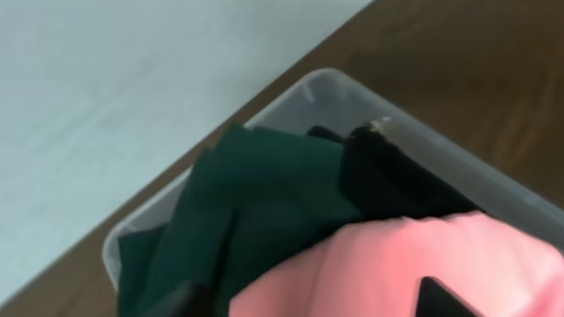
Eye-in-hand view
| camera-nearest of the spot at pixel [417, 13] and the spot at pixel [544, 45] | spot at pixel [544, 45] |
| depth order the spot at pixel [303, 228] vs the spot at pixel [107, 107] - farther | spot at pixel [107, 107] |
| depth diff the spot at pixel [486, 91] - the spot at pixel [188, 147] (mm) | -123 |
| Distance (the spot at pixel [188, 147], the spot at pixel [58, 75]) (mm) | 200 |
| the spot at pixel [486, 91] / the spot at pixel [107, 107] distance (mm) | 463 |
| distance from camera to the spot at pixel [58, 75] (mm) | 462 |
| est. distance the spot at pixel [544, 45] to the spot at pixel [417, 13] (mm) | 188 |
